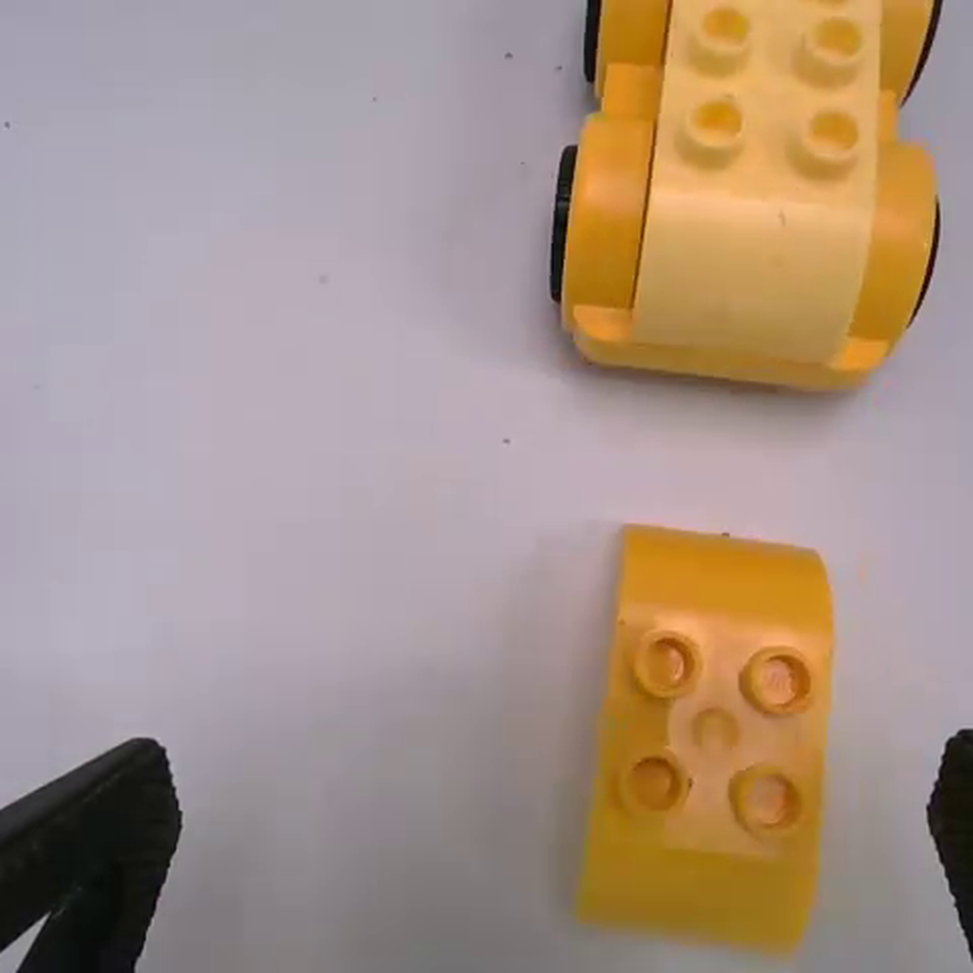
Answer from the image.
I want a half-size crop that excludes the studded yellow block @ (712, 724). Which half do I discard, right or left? Right.
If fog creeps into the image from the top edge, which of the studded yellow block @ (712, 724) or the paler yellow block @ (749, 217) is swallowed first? The paler yellow block.
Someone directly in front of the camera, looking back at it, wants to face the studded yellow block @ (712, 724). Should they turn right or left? Left.
